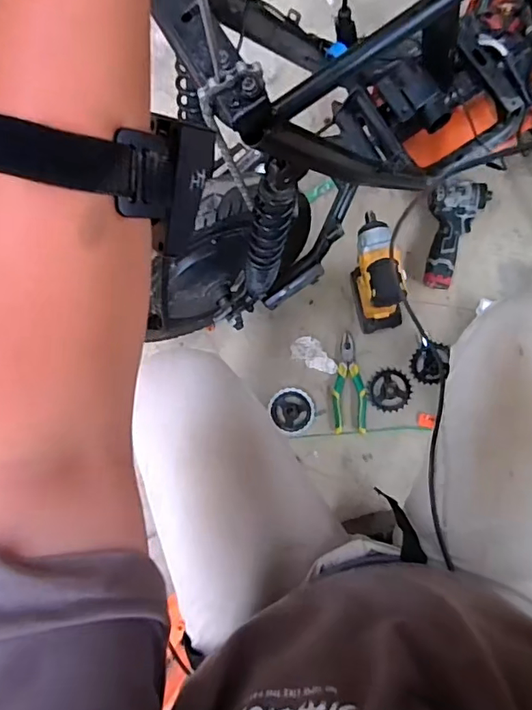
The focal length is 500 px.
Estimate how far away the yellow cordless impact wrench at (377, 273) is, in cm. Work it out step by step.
Edge pixels: (365, 213), (389, 329)
Physical size parallel to the image plane ≈ 20.1 cm
Apparent size = √((389 - 365)² + (329 - 213)²) = 118 px
Depth = focal length × physical size / apparent size = 500 × 20.1 / 118 = 85.2 cm
